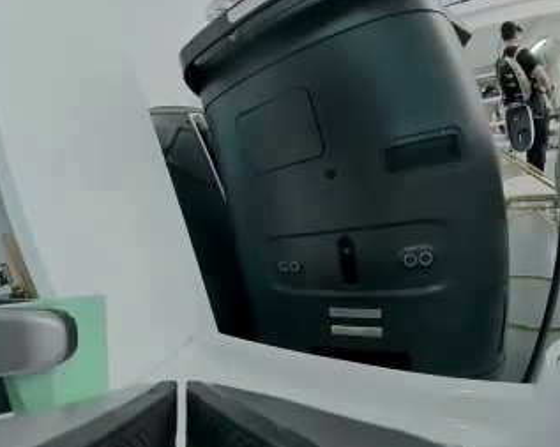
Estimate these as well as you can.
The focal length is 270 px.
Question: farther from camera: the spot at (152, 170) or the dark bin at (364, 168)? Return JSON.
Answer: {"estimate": "dark bin at (364, 168)"}

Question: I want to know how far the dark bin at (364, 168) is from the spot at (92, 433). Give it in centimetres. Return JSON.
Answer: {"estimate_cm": 46.2}

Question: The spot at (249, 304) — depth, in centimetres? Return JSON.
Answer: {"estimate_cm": 63.1}

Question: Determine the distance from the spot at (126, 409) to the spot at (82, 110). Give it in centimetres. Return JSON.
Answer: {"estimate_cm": 39.1}

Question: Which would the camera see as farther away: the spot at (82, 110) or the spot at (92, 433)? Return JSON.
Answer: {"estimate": "spot at (82, 110)"}

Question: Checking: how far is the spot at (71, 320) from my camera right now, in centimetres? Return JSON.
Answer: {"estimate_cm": 8.6}

